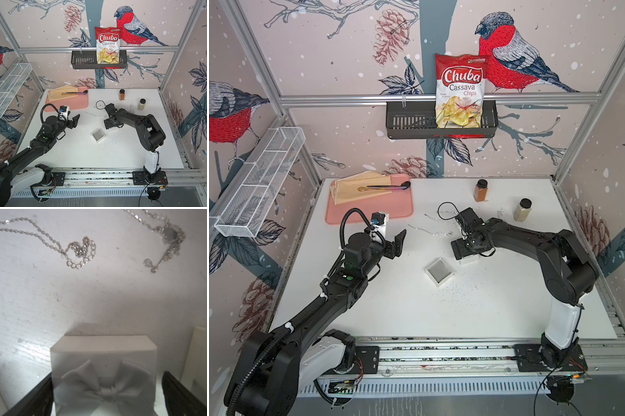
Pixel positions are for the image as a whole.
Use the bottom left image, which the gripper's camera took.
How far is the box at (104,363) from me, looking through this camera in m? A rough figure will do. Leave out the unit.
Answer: 0.08
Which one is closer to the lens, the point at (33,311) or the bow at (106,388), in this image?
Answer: bow at (106,388)
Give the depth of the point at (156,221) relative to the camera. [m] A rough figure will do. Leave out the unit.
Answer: 0.09
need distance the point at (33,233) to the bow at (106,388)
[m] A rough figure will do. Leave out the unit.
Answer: 0.12
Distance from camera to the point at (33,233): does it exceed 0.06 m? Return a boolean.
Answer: true
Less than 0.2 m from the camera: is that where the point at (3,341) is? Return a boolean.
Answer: true
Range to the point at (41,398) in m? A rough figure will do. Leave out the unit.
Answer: 0.08
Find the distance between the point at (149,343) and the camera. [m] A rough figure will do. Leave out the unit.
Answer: 0.09
